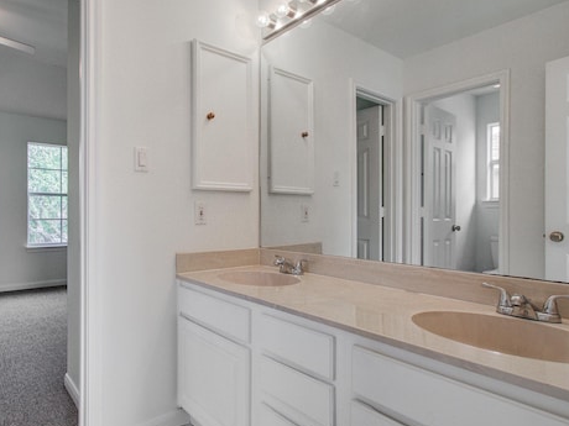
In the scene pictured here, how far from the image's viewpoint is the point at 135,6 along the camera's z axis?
5.47ft

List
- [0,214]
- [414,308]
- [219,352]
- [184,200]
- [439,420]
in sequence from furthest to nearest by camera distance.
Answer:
[0,214], [184,200], [219,352], [414,308], [439,420]

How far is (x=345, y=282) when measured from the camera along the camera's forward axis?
5.64 ft

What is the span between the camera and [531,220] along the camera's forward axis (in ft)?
4.29

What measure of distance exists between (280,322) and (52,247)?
4936 millimetres

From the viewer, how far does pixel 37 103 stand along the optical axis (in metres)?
4.56

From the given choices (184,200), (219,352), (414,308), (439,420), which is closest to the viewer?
(439,420)

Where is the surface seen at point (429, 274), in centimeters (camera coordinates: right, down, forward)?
(56, 24, 149)

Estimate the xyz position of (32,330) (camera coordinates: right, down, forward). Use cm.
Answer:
(-233, 109, 309)

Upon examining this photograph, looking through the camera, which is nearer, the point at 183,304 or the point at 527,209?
the point at 527,209

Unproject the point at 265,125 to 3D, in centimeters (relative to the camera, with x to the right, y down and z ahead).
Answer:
(-12, -53, 219)

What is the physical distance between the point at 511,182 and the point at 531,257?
26 cm

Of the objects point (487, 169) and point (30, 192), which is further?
point (30, 192)

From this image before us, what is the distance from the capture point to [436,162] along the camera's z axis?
1557 millimetres

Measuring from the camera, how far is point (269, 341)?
1314 millimetres

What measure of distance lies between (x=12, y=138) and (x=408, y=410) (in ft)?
18.3

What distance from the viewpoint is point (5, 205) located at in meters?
4.50

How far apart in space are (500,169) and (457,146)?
7.2 inches

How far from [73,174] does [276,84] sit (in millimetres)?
1311

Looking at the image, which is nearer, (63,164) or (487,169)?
(487,169)

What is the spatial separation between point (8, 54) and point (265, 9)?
363 cm

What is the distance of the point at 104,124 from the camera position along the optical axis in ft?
5.09

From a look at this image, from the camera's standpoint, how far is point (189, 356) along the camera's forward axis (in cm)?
170
